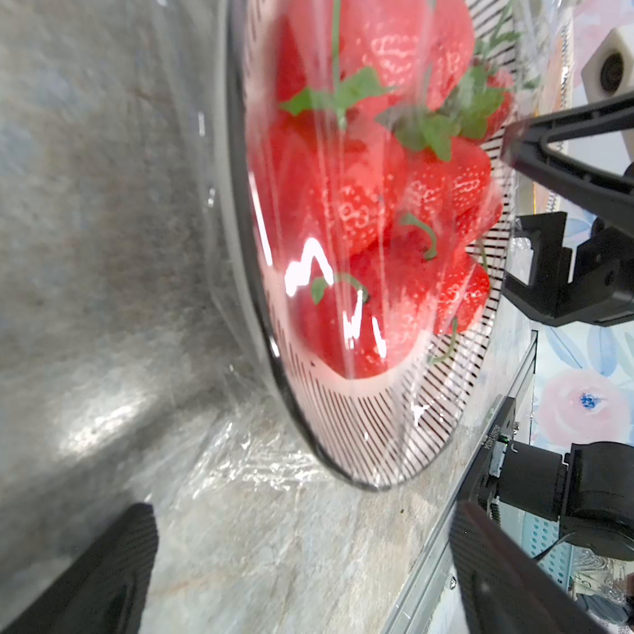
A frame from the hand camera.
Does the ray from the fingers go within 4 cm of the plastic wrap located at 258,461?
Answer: yes
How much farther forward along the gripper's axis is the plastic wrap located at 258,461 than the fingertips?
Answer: 2.8 cm
